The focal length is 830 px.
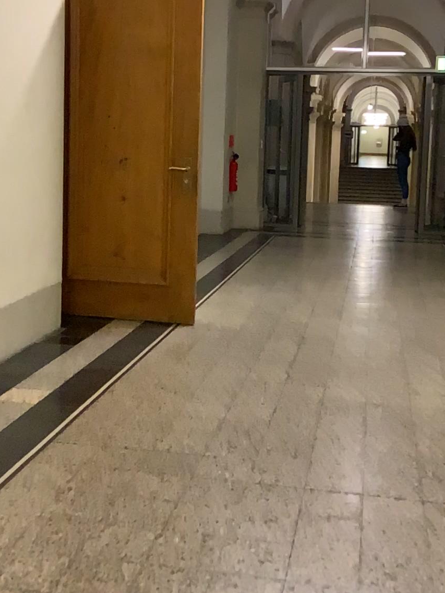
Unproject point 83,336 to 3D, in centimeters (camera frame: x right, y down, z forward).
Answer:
(-80, 23, 482)

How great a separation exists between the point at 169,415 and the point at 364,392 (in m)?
0.98

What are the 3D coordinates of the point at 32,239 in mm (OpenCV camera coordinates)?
(-1075, -324, 4709)

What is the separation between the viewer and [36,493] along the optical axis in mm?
2829

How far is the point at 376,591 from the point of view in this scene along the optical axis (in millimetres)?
2318

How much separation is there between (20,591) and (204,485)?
82 centimetres

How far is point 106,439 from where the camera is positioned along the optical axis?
3.34 meters

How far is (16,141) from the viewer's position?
14.4 ft

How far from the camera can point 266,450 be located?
3.26 m

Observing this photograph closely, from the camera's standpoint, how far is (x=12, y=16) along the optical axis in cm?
418

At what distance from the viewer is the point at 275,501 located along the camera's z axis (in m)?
2.83

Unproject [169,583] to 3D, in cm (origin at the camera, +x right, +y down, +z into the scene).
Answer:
(-14, 76, 232)

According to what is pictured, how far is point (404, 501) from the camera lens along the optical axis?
286 cm

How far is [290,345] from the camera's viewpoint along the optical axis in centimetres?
483
